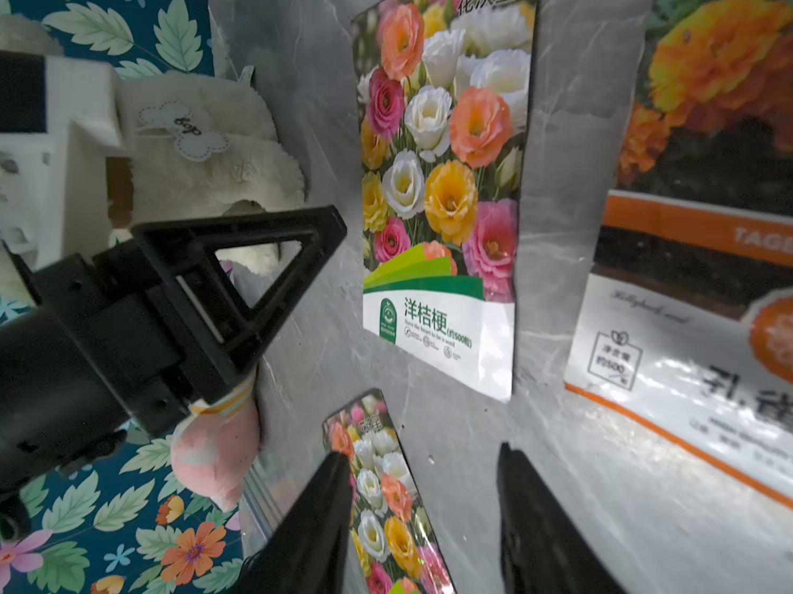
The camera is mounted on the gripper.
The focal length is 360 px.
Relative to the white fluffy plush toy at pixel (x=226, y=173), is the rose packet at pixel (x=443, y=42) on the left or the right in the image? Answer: Right.
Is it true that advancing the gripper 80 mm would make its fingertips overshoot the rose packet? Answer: No.
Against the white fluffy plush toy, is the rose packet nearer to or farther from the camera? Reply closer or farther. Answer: Closer.
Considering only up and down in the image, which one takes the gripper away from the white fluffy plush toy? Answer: Down.
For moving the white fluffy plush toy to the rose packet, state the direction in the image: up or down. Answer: Up.
